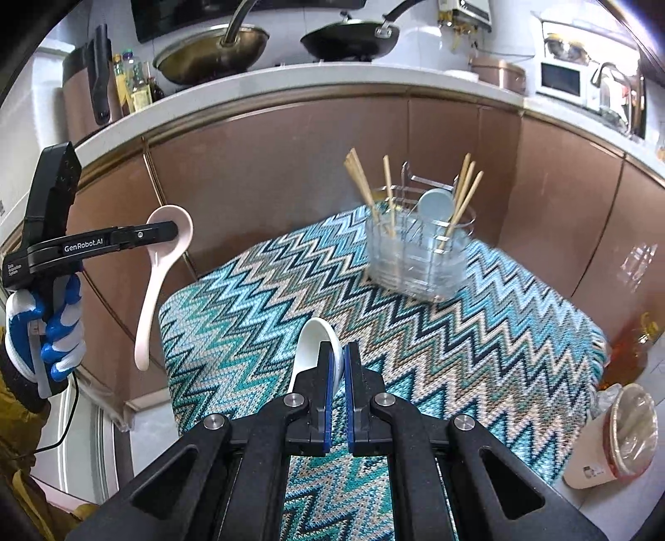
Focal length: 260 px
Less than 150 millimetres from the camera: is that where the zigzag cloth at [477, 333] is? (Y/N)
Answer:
N
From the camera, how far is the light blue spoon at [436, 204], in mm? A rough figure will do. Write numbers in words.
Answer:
Three hundred two millimetres
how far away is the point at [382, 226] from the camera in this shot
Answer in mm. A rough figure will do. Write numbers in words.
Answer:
Three hundred twenty-four millimetres
